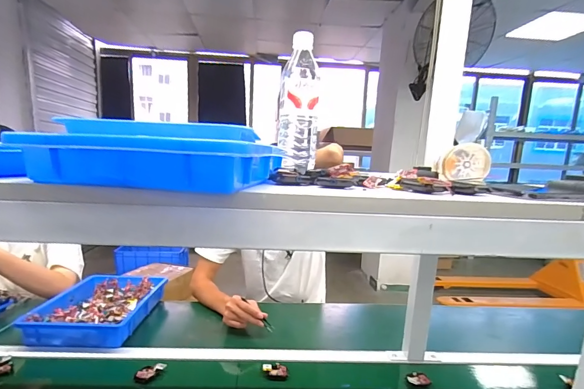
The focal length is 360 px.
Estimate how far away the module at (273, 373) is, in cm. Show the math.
Edges: (262, 371), (288, 371)
Actual span ≈ 5.6 cm
Span in the image = 288 − 262 = 26 px
Depth = focal length × actual span ÷ span in the image = 360 × 5.6 ÷ 26 = 77.5 cm
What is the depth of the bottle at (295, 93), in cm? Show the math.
Edges: (305, 31), (295, 171)
Actual span ≈ 22.0 cm
Span in the image = √((305 − 295)² + (171 − 31)²) = 140 px
Depth = focal length × actual span ÷ span in the image = 360 × 22.0 ÷ 140 = 56.6 cm
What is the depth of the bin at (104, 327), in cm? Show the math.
Edges: (14, 324), (165, 280)
Actual span ≈ 43.8 cm
Span in the image = √((165 − 14)² + (324 − 280)²) = 157 px
Depth = focal length × actual span ÷ span in the image = 360 × 43.8 ÷ 157 = 100.4 cm
